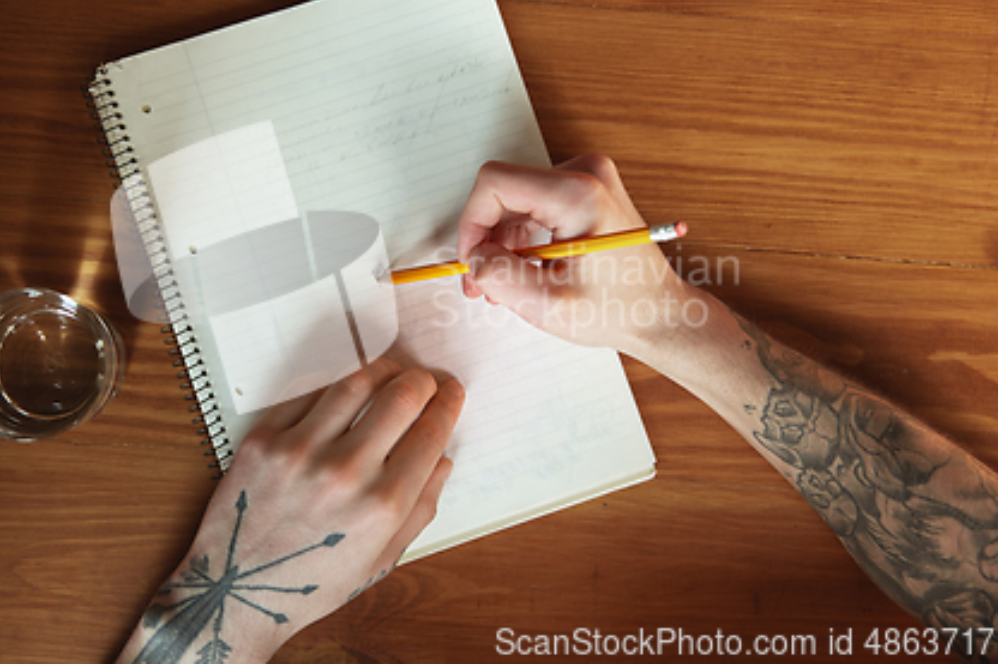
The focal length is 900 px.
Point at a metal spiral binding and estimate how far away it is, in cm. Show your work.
Location: (157, 262)
Edges: (94, 75), (224, 468)
Size in pixels = sqrt((224 - 94)^2 + (468 - 75)^2) = 414 px
Physical size ≈ 22.3 cm
Depth = focal length * physical size / size in pixels = 900 * 22.3 / 414 = 48.5 cm
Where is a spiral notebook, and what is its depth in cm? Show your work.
Location: (397, 168)
Edges: (219, 29), (584, 499)
Size in pixels = sqrt((584 - 219)^2 + (499 - 29)^2) = 595 px
Physical size ≈ 32.4 cm
Depth = focal length * physical size / size in pixels = 900 * 32.4 / 595 = 49.0 cm
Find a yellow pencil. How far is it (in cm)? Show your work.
Location: (552, 250)
Edges: (392, 279), (684, 228)
Size in pixels = sqrt((684 - 392)^2 + (279 - 228)^2) = 296 px
Physical size ≈ 14.4 cm
Depth = focal length * physical size / size in pixels = 900 * 14.4 / 296 = 43.8 cm
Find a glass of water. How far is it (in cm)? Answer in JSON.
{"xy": [34, 363], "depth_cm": 48.6}
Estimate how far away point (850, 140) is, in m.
0.51
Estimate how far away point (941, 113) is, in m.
0.51
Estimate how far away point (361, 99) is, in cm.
49.3
